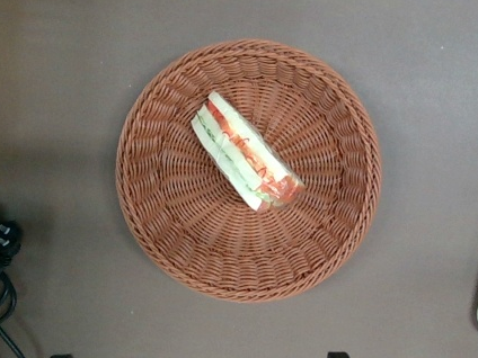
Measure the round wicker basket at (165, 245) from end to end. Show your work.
Actual size ≈ 29.3 cm
Opposite edges: (116, 170), (380, 170)
Apparent size = 380 - 116 = 264 px
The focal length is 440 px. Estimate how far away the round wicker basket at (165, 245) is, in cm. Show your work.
Distance = focal length × actual size / apparent size = 440 × 29.3 / 264 = 48.8 cm
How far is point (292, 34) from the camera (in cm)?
51.2
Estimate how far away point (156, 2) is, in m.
0.51
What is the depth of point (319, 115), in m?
0.52
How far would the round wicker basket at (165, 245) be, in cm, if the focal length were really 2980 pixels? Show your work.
Distance = focal length × actual size / apparent size = 2980 × 29.3 / 264 = 330.7 cm
